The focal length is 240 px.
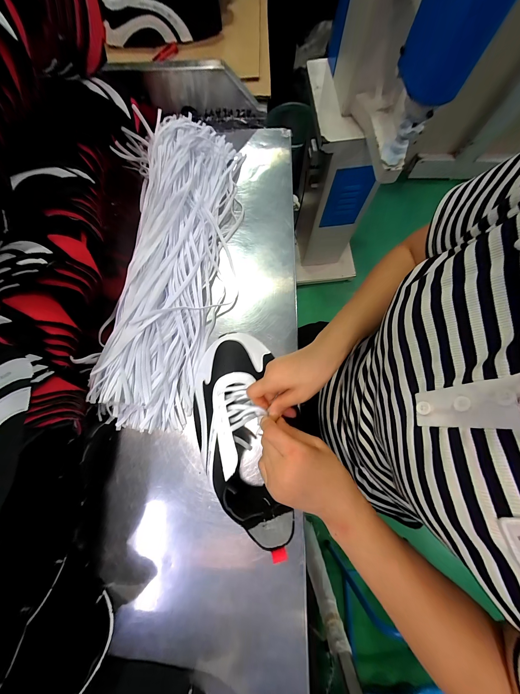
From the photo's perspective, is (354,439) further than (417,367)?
Yes

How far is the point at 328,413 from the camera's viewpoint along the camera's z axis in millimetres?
416

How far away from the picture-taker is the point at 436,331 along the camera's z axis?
7.88 inches

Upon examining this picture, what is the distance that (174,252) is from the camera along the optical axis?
378mm

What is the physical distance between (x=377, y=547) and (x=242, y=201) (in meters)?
0.537

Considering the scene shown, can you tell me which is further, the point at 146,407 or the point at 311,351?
the point at 146,407

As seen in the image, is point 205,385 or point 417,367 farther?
point 205,385

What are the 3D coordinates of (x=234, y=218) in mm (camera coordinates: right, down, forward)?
(-47, -241, 446)

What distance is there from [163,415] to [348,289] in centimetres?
114.9

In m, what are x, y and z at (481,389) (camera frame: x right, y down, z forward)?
(0.156, 0.030, 0.167)

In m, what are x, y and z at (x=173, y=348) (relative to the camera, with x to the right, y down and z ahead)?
(-0.136, 0.003, 0.372)

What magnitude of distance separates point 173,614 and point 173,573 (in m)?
0.053

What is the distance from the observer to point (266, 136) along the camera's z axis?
0.497 meters

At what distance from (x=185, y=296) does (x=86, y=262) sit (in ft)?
0.480

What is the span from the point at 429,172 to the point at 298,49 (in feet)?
2.878

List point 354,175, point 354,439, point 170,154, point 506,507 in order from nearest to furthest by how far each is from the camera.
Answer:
point 506,507
point 354,439
point 170,154
point 354,175

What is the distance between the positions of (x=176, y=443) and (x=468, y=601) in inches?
14.34

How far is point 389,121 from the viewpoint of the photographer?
55.3 cm

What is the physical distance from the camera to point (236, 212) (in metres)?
0.447

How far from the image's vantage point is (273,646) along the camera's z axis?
324 mm

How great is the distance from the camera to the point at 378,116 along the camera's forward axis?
563 millimetres

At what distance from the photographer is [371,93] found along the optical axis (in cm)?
57.5

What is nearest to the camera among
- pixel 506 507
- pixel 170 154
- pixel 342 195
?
pixel 506 507
